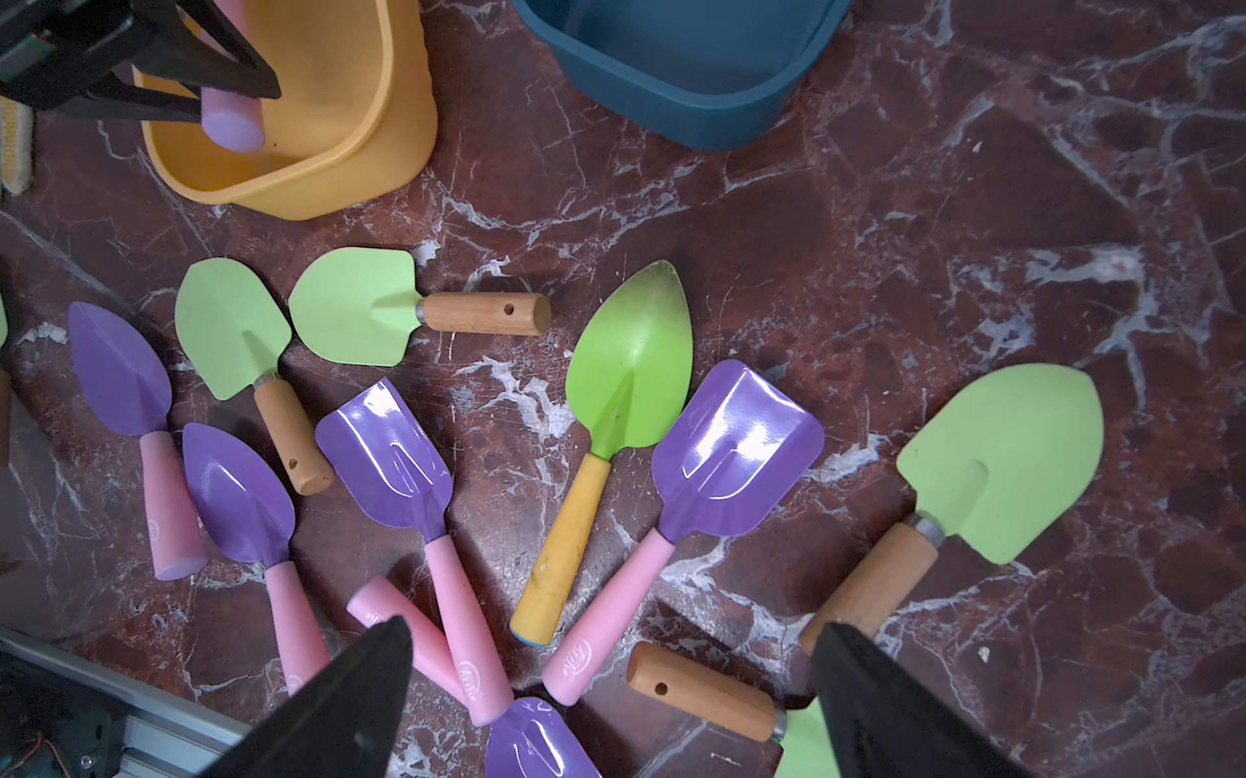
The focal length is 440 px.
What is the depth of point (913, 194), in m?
0.24
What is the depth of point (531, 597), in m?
0.24
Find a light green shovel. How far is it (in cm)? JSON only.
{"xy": [1001, 460], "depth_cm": 22.9}
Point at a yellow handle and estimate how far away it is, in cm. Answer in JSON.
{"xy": [534, 622], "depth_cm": 23.9}
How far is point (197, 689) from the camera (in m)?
0.33
